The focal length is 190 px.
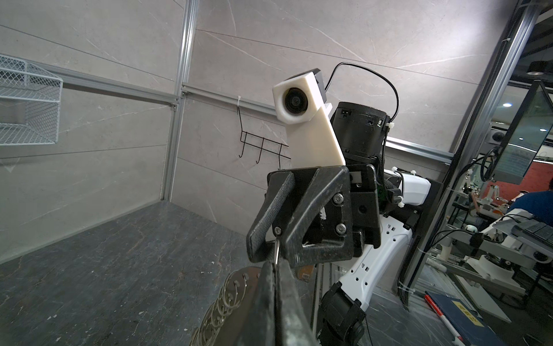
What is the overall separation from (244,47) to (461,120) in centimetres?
76.0

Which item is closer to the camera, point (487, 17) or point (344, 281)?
point (344, 281)

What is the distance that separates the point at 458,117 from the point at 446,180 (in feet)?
0.594

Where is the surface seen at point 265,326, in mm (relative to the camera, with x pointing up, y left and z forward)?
(-47, 3, 60)

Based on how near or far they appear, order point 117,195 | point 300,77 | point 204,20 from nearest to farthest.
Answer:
point 300,77
point 117,195
point 204,20

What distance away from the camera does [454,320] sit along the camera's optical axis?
0.619 m

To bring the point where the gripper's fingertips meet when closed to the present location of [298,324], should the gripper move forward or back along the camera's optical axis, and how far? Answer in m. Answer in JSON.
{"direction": "back", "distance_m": 0.033}

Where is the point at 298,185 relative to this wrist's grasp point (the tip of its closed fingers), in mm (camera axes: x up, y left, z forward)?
(33, -21, 76)

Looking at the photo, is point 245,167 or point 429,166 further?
point 245,167

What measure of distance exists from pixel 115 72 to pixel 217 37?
373 mm

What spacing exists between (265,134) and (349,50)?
39.0 centimetres

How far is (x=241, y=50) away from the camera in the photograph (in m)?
0.740

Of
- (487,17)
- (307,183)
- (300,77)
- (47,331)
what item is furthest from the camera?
(487,17)

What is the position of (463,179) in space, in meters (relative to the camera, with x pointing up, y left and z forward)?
(-0.045, -0.560, 0.576)

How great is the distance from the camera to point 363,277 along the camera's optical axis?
1.348ft

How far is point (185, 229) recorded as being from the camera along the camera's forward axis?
721 millimetres

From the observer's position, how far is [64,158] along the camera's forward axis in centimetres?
52.6

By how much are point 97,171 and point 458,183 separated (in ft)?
3.649

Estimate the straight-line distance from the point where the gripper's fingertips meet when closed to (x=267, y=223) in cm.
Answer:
3.2

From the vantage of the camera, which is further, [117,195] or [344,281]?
[117,195]

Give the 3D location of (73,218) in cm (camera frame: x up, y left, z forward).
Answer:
(-15.5, 61.2, 58.2)

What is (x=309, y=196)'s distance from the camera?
125 millimetres

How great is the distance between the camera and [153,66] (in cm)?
68.6

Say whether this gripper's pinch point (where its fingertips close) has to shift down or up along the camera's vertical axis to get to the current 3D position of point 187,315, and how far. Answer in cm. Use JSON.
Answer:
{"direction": "down", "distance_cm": 27.4}

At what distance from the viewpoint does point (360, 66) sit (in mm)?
600

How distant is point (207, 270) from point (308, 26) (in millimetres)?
805

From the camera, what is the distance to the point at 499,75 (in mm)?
520
